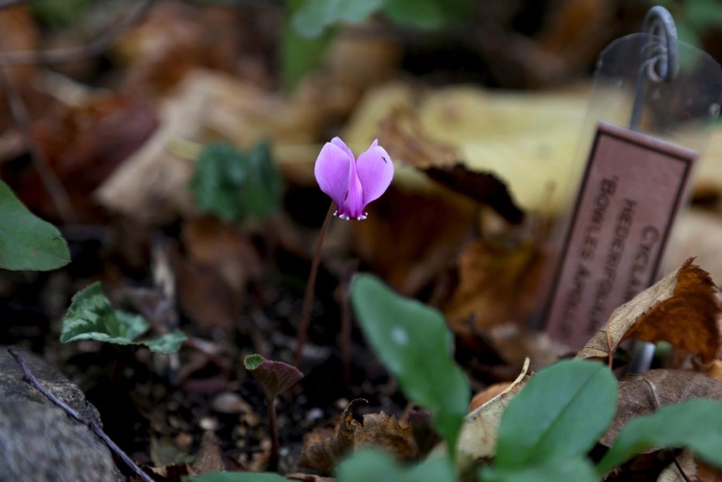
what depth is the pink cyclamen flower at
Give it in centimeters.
26.9 centimeters
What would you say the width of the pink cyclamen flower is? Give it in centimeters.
2.2 centimeters
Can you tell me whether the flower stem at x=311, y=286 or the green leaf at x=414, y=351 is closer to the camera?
the green leaf
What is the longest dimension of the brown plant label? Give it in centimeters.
7.3 centimeters
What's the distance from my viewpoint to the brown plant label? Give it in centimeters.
34.8 centimeters
